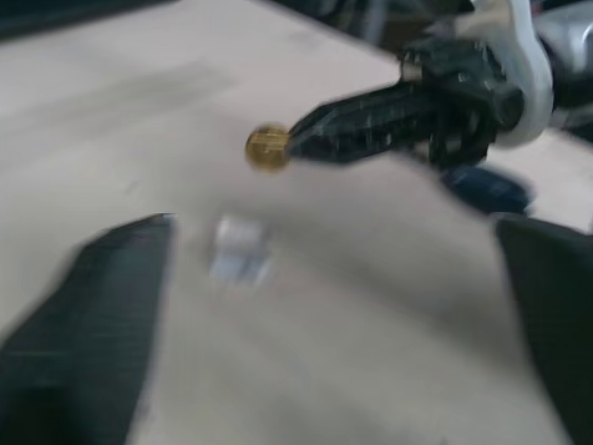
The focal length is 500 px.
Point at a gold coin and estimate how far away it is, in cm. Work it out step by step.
Position in the image: (265, 147)
Edges: (267, 125), (267, 171)
Size in the image = 171 - 125 = 46 px
Physical size: about 2.4 cm
Depth = focal length * physical size / size in the image = 500 * 2.4 / 46 = 26.1 cm
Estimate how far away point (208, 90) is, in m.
0.445
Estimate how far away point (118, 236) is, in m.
0.083
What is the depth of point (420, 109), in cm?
24.1
